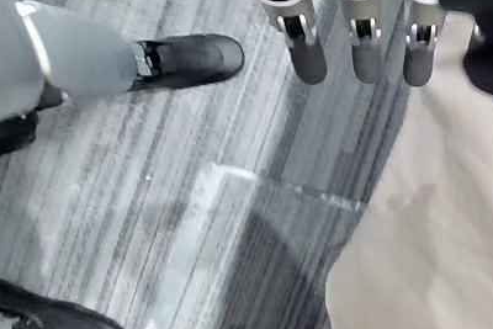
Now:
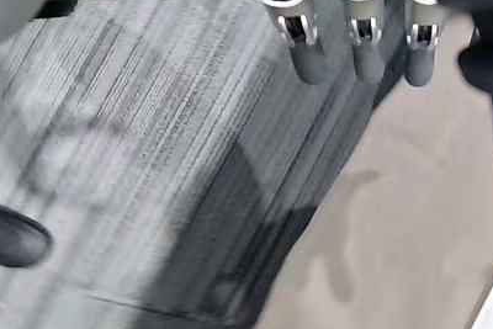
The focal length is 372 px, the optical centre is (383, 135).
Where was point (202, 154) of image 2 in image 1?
hidden
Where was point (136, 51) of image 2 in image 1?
out of view
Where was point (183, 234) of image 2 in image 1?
[291, 134]
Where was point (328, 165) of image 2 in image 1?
hidden
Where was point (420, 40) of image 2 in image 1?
on the gripper
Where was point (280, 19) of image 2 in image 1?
on the gripper
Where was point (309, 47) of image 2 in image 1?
on the gripper
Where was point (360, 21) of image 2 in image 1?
on the gripper
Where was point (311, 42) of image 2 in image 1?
on the gripper
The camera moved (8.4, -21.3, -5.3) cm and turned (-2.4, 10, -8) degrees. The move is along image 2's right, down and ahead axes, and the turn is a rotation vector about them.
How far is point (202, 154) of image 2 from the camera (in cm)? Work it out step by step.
Same point in image 1: hidden, so can't triangulate
Estimated depth ≈ 60.1 cm
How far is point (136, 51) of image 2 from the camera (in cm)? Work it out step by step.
Same point in image 1: out of view, so can't triangulate
Estimated depth ≈ 53.8 cm
